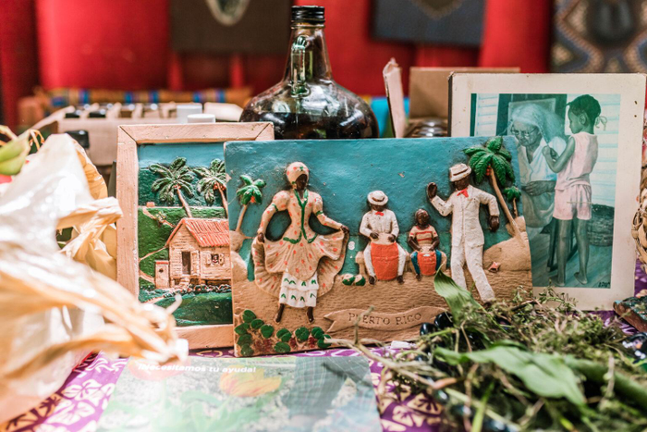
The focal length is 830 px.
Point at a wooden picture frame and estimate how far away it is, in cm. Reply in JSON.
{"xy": [133, 192], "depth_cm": 84.2}
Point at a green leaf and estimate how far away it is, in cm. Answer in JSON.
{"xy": [527, 370], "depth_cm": 67.3}
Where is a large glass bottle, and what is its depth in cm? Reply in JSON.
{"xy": [311, 90], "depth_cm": 89.6}
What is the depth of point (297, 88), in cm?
89.9
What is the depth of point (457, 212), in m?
0.85
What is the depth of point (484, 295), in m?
0.85
